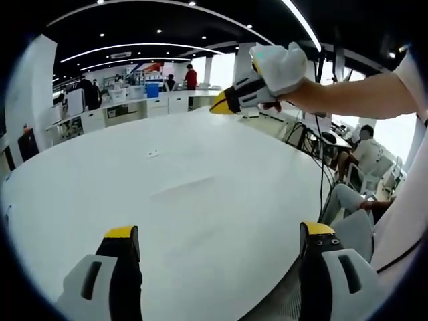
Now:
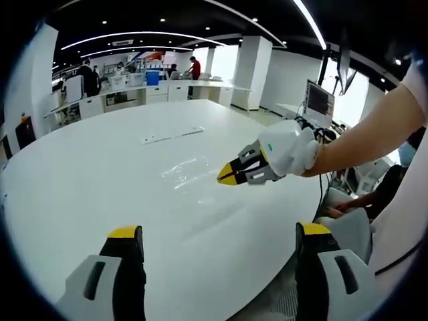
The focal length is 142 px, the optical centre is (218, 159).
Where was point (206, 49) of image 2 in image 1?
[204, 58]
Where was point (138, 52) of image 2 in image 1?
[137, 64]
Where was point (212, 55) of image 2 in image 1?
[210, 64]
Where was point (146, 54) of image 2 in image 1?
[145, 66]
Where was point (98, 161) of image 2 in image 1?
[104, 176]
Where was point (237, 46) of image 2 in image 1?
[233, 54]
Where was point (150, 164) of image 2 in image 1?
[155, 178]
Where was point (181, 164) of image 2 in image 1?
[185, 178]
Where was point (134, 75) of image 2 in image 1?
[134, 87]
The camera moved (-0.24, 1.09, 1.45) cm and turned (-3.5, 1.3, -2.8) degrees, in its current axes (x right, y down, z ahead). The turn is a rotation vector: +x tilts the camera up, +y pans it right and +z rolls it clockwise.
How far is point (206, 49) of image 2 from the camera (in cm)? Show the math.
Same point in image 1: (204, 58)
Lens distortion: too large to triangulate
Depth by eye: about 509.4 cm
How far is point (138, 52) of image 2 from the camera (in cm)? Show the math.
Same point in image 1: (137, 64)
Lens distortion: too large to triangulate
Depth by eye: about 435.8 cm
